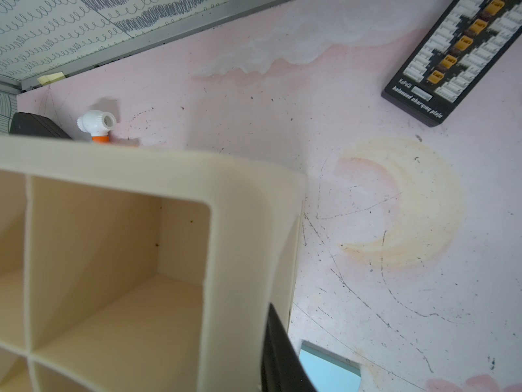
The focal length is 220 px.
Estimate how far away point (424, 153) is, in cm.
25.3
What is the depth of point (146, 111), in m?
0.392
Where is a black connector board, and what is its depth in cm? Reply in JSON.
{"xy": [465, 57], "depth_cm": 22.3}
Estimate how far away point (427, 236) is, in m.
0.256
